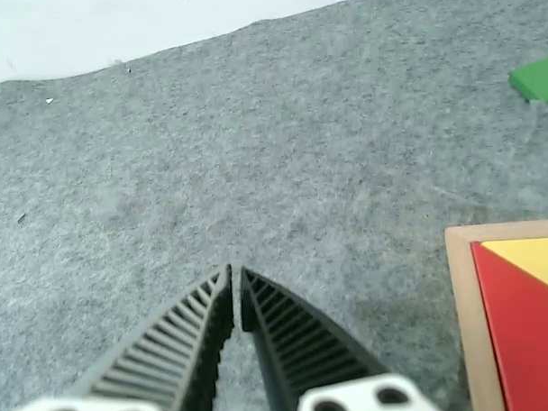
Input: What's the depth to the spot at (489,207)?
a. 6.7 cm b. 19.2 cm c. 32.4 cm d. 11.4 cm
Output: b
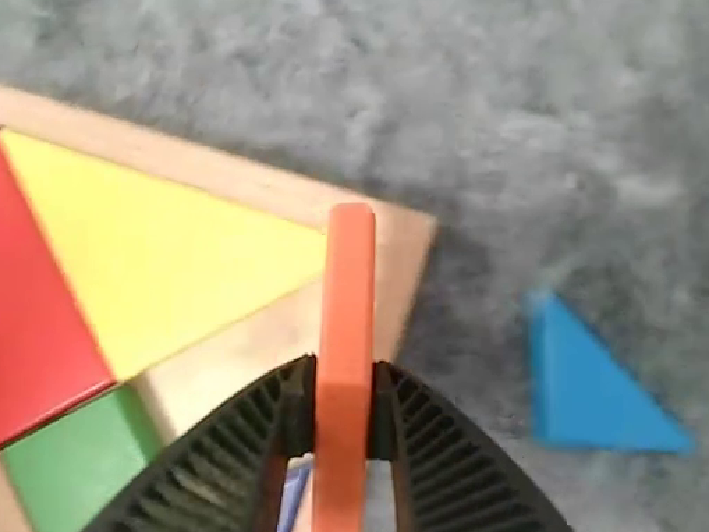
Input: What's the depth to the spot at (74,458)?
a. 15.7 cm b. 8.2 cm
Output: a
